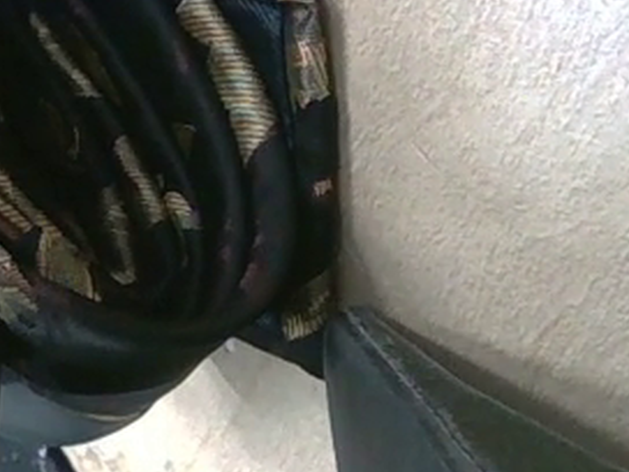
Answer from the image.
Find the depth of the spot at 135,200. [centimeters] 15.0 cm
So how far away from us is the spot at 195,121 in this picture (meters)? 0.146 m
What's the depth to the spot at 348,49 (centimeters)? 13.8 cm
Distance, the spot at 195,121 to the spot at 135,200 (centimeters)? 1.5 cm
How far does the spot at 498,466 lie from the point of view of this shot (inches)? 3.5 in
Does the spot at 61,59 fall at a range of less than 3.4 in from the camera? no
